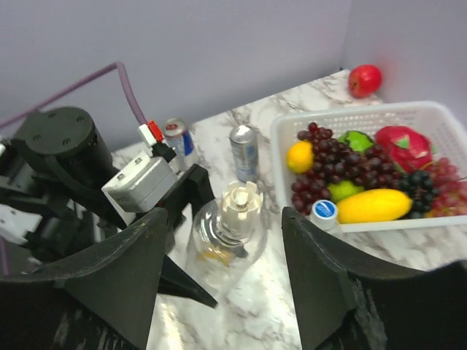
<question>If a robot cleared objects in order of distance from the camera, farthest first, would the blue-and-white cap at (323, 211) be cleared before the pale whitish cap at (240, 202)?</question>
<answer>yes</answer>
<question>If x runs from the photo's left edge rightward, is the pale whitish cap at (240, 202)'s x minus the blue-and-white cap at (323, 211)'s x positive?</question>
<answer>no</answer>
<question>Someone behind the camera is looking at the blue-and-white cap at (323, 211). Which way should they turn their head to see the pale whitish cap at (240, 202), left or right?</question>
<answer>left</answer>
